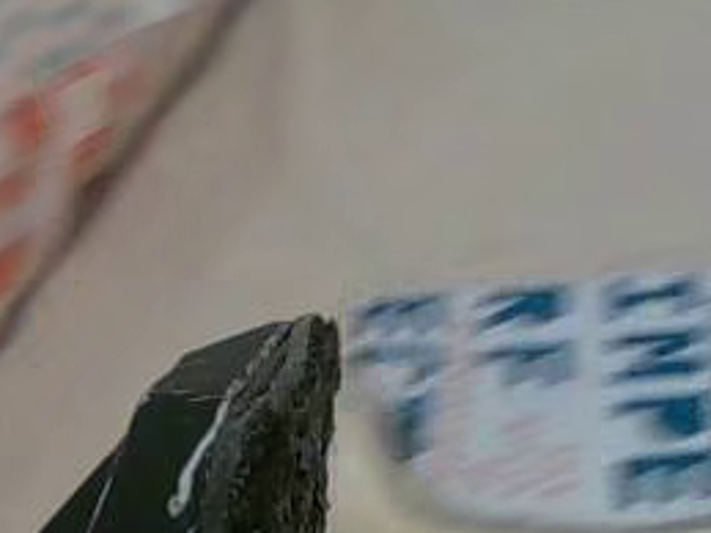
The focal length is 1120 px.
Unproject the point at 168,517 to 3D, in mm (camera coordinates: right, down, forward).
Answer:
(-12, 16, 73)

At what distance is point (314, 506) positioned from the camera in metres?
0.102

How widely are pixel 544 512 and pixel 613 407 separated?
59mm

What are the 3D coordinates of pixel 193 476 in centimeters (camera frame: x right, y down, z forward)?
(-1.1, 1.4, 7.6)

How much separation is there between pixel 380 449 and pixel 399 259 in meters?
0.117

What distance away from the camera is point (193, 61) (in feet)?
2.516

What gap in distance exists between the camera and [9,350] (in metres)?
0.617

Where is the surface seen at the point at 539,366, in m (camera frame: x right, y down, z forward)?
(0.084, 0.045, 0.510)

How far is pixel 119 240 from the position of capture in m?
0.655

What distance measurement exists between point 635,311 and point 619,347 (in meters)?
0.023

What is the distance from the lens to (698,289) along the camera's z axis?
1.714 ft

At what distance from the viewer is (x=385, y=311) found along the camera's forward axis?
0.555m

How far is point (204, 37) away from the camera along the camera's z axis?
29.14 inches

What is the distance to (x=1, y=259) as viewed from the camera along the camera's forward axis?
60.3cm

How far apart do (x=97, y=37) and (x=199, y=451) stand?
59.5cm

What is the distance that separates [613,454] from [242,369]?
0.402 m

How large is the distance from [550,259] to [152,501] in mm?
496

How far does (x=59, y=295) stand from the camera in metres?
0.636
